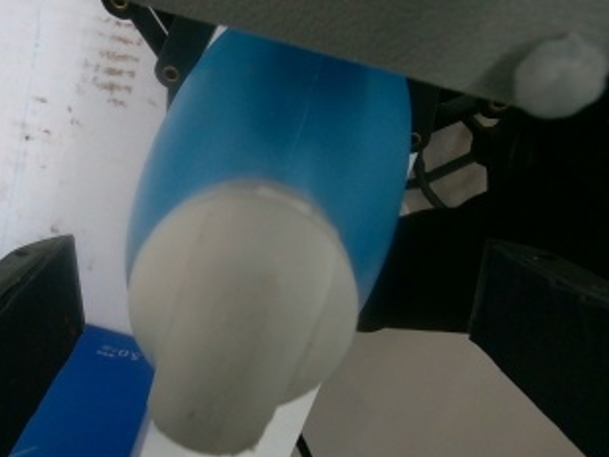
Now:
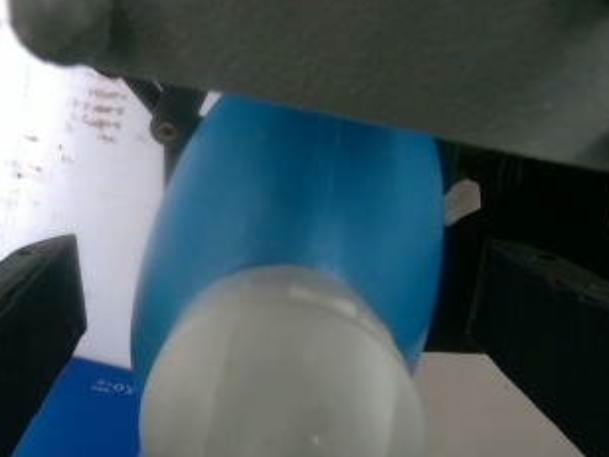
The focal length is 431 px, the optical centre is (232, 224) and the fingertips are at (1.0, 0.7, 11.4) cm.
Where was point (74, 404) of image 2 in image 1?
[83, 374]
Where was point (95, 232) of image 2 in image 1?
[103, 197]
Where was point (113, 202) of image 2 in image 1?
[121, 168]
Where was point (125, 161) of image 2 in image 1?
[135, 126]
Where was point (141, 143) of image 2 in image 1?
[152, 108]
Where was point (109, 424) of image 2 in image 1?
[116, 392]
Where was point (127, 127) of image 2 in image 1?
[138, 91]
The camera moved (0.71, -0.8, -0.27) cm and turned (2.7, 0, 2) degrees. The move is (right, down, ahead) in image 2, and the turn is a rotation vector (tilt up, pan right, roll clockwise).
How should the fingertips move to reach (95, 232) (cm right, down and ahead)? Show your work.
Match in image 1: (103, 197)
Lens distortion: small
Corrected for the turn = (103, 197) rotated by (-2.7, 0, -2) degrees = (103, 222)
Disparity in y = 222 - 232 = -10 px
Pixels from centre = 222 - 224 = -2 px
Depth = (focal length · move down - pixels from centre · move ahead) / disparity = (431 · (-0.8) - (-2) · (-0.27)) / (-10) = (-344.8 - 0.54) / (-10) = -345.34 / (-10) = 34.5 cm
Right of the camera = (x - centre x) · depth / focal length = (95 - 232) · 34.5 / 431 = -11.0 cm
Down from the camera = (y - centre y) · depth / focal length = (232 - 224) · 34.5 / 431 = 0.6 cm
From the fingertips = (right, down, depth) - fingertips = (-11.0, 0.6, 34.5) - (1.0, 0.7, 11.4) = (-12.0, -0.1, 23.1) cm
Between the fingers? no
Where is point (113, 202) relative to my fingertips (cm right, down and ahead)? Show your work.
Match in image 1: (121, 168)
Lens distortion: small
Corrected for the turn = (121, 168) rotated by (-2.7, 0, -2) degrees = (120, 192)
Disparity in y = 192 - 202 = -10 px
Pixels from centre = 192 - 224 = -32 px
Depth = (focal length · move down - pixels from centre · move ahead) / disparity = (431 · (-0.8) - (-32) · (-0.27)) / (-10) = (-344.8 - 8.64) / (-10) = -353.44 / (-10) = 35.3 cm
Right of the camera = (x - centre x) · depth / focal length = (113 - 232) · 35.3 / 431 = -9.7 cm
Down from the camera = (y - centre y) · depth / focal length = (202 - 224) · 35.3 / 431 = -1.8 cm
From the fingertips = (right, down, depth) - fingertips = (-9.7, -1.8, 35.3) - (1.0, 0.7, 11.4) = (-10.7, -2.5, 23.9) cm
Between the fingers? no
